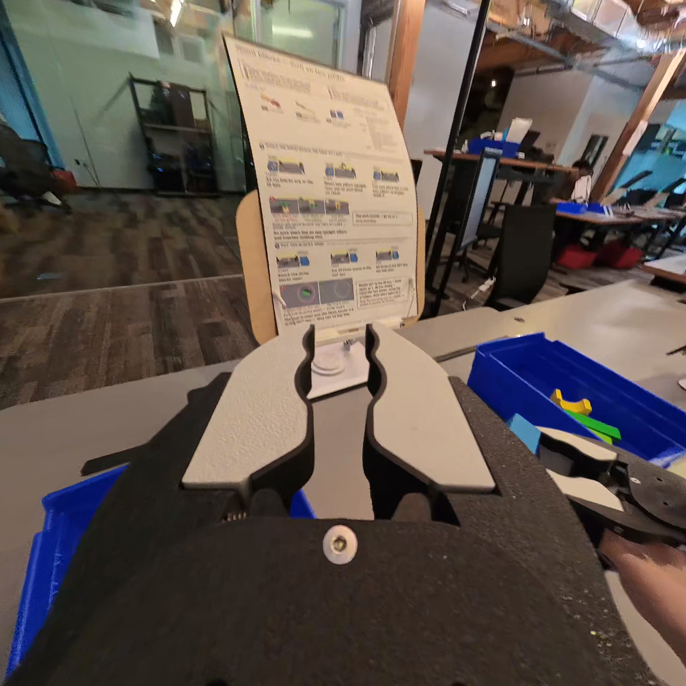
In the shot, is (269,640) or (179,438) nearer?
(269,640)

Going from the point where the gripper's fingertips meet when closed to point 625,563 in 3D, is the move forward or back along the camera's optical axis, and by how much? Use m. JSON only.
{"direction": "forward", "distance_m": 0.089}

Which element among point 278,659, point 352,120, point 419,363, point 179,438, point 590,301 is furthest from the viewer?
point 590,301

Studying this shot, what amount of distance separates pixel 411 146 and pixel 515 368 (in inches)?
216.73

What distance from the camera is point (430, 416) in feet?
0.263

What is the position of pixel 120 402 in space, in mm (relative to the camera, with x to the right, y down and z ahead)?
(-379, 101, 490)

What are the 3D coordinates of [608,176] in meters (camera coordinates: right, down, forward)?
(4.476, -2.812, 4.856)

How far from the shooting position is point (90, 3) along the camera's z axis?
4149 mm

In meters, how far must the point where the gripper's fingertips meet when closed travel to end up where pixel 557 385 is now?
0.688

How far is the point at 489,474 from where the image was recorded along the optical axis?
65 millimetres

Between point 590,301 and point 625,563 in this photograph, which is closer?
point 625,563

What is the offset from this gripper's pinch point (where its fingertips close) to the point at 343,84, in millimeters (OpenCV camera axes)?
(2, -417, 329)

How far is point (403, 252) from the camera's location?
20.69 inches

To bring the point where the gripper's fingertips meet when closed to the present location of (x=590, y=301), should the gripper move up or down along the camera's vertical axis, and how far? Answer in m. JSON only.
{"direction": "up", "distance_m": 0.170}

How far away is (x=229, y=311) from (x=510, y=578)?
237.4 centimetres

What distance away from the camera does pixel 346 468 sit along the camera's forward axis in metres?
0.435

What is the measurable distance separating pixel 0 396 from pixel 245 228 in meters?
1.806

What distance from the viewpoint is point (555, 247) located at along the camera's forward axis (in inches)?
157.79

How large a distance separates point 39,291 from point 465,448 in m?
3.207

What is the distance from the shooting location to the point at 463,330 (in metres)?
0.840

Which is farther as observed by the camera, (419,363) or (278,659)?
(419,363)

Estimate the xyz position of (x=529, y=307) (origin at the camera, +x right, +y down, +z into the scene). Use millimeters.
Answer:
(727, -140, 1123)

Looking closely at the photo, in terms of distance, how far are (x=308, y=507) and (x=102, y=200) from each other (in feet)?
21.728

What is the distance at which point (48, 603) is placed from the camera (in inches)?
8.91

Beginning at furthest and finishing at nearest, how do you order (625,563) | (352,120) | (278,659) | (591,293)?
(591,293) → (352,120) → (625,563) → (278,659)

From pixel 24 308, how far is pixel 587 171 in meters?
6.316

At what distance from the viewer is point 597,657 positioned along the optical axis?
3.9 cm
